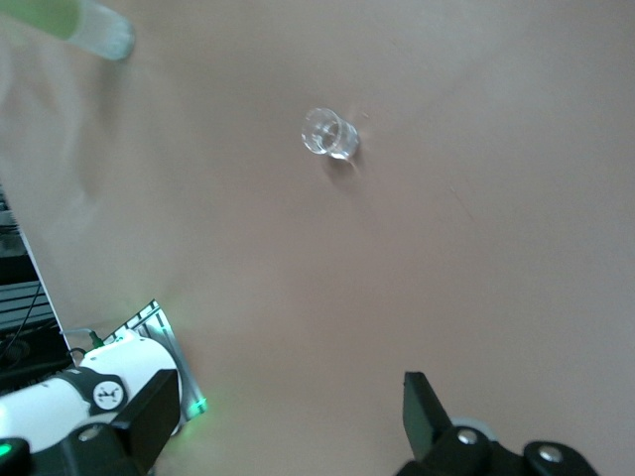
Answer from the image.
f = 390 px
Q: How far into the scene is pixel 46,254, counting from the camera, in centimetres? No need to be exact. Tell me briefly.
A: About 76 cm.
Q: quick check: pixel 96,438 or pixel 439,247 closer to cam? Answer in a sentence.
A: That's pixel 96,438.
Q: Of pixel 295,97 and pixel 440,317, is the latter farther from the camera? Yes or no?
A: no
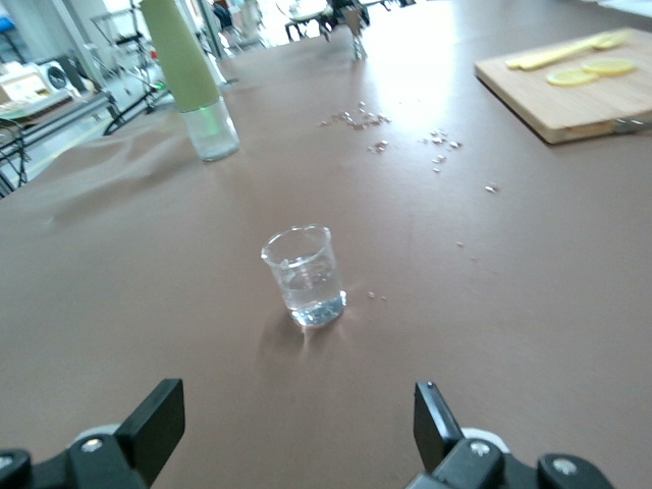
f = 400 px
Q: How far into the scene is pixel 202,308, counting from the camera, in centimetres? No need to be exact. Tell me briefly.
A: About 33 cm.
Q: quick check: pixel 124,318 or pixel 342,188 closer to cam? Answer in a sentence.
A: That's pixel 124,318.
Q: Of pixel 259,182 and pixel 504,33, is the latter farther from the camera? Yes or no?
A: yes
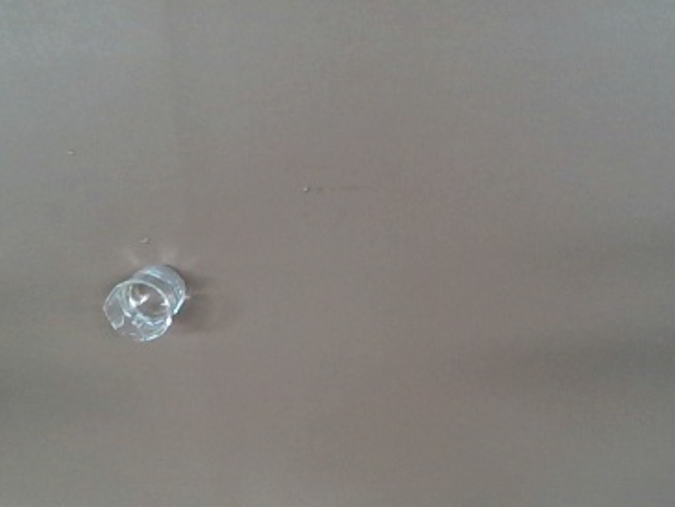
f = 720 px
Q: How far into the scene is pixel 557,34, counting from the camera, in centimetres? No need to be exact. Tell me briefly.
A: About 54 cm.
